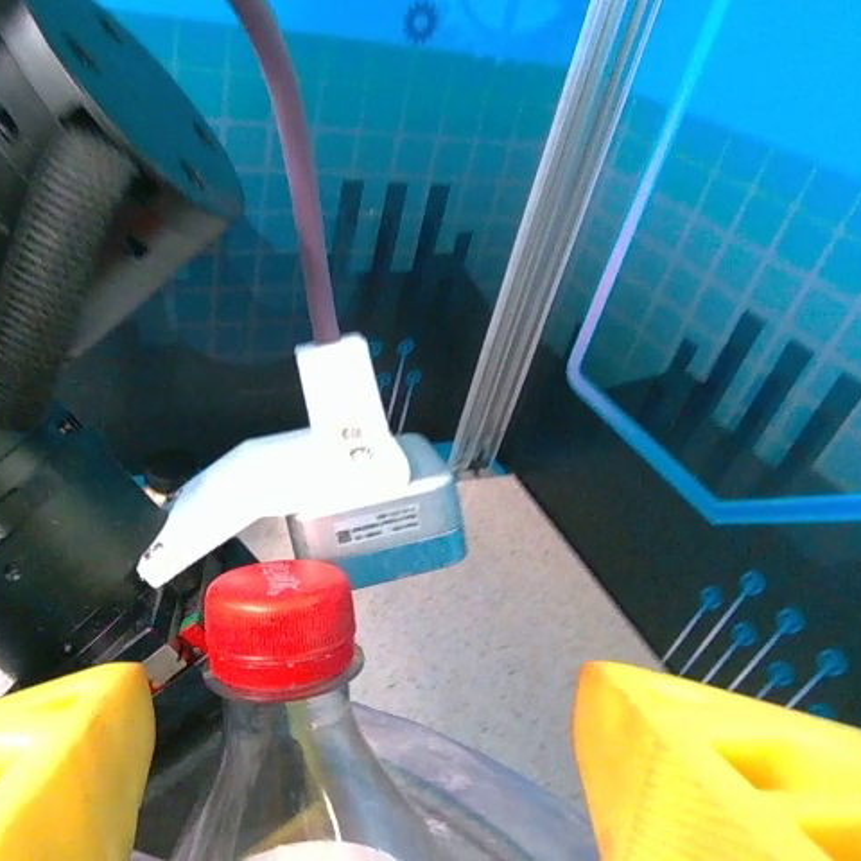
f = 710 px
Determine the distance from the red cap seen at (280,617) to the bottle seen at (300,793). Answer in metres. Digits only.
0.024
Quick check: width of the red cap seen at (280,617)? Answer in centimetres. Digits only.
2.0
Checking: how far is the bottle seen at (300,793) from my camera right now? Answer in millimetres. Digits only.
93
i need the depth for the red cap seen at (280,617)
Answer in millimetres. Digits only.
91
